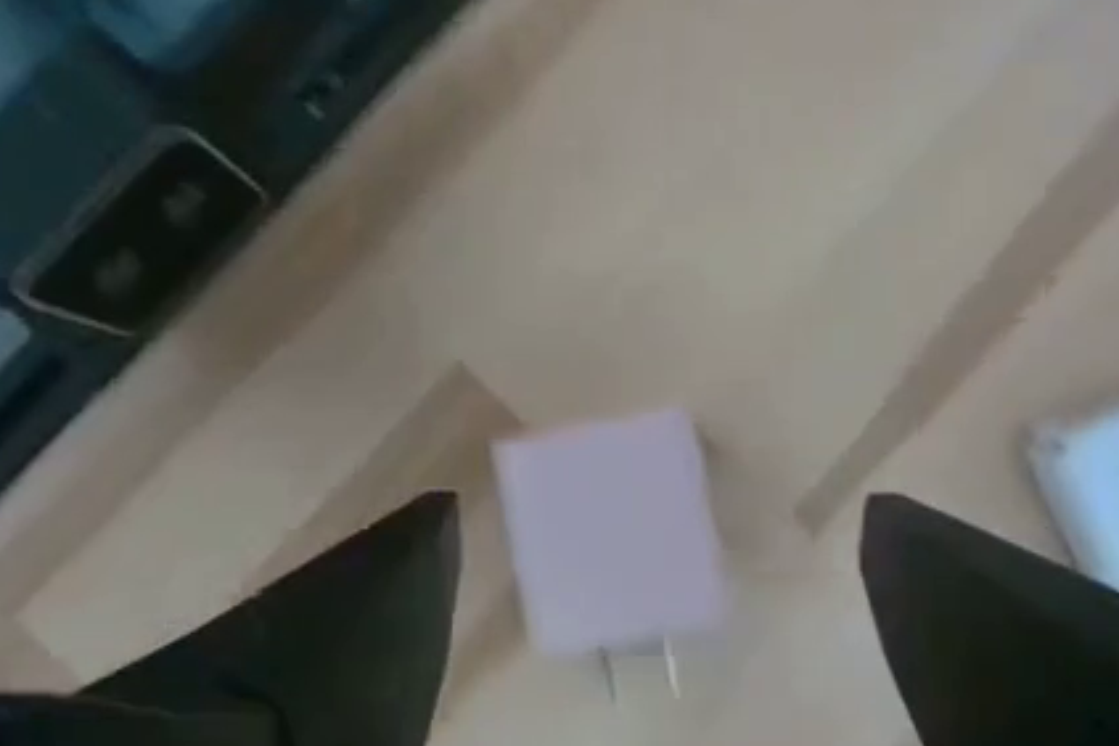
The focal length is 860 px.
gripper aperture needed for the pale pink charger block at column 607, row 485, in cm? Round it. 4 centimetres
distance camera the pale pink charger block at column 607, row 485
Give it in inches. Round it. 7 inches
